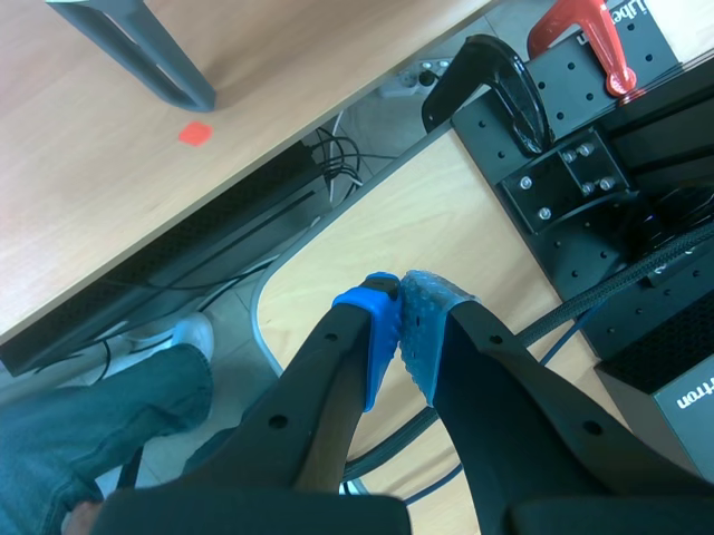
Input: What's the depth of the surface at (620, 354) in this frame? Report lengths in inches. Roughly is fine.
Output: 15 in
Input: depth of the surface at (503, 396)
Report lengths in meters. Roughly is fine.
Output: 0.08 m
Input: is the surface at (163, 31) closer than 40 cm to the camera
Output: Yes
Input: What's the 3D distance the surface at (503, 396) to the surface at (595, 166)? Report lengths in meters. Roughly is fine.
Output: 0.31 m
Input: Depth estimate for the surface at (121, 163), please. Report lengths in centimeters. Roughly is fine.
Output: 38 cm
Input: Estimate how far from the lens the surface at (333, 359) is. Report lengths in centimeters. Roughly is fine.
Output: 8 cm
